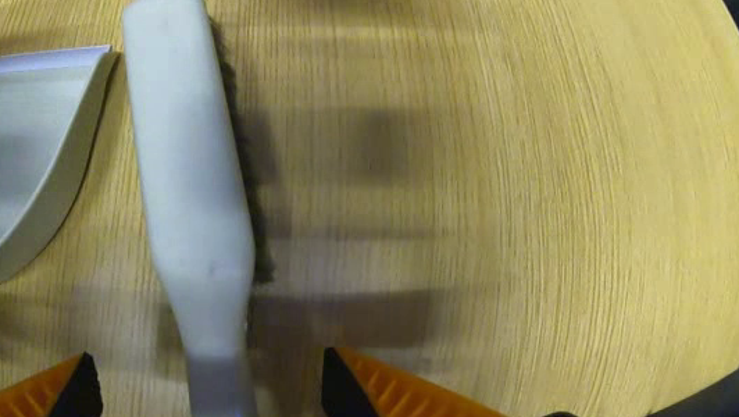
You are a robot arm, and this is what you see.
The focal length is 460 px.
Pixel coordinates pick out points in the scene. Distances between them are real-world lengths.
I'd like to know the distance between the spot at x=325, y=186 and the spot at x=68, y=181. Round it. roughly 11 centimeters
If you measured straight from the spot at x=254, y=99 to the spot at x=259, y=319 with a ruler, what would you get? Round it. roughly 10 centimeters
In this picture, how far from the camera is the spot at x=32, y=79? Round it. roughly 16 centimeters
How far away does the spot at x=317, y=127 sit from the point where this was shot? Round it. roughly 18 centimeters
Find the depth of the spot at x=68, y=181. Round it. roughly 15 centimeters
At what distance from the camera does the spot at x=254, y=99 appear? Round it. roughly 18 centimeters
Camera distance of the spot at x=325, y=186? Round it. roughly 18 centimeters
